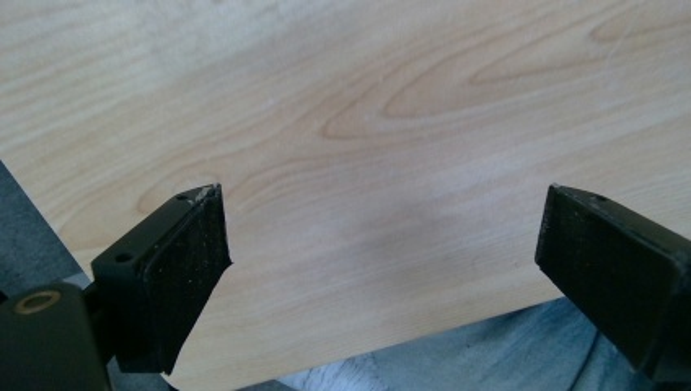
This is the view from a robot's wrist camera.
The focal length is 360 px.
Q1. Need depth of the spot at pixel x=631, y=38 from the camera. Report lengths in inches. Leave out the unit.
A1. 5.6

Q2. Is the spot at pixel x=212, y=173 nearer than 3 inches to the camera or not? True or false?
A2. False

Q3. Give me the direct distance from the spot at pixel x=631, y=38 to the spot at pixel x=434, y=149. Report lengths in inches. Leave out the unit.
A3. 3.5

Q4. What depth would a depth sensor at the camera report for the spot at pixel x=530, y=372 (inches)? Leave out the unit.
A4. 10.5

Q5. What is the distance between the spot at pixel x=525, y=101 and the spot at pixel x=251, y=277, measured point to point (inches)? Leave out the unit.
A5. 6.1

